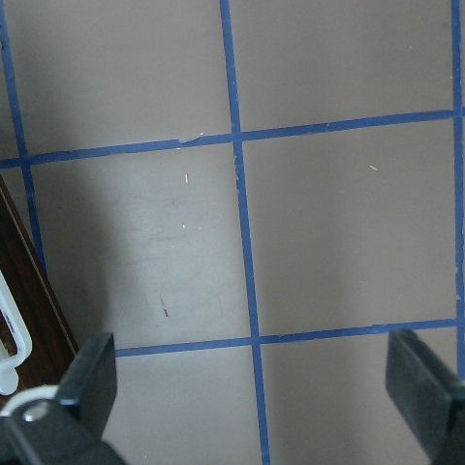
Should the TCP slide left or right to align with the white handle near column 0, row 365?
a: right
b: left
b: left
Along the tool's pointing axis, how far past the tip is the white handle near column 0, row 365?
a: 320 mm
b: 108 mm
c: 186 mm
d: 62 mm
c: 186 mm
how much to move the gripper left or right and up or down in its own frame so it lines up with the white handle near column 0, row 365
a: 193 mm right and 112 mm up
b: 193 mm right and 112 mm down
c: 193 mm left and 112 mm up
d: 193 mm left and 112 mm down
d: 193 mm left and 112 mm down
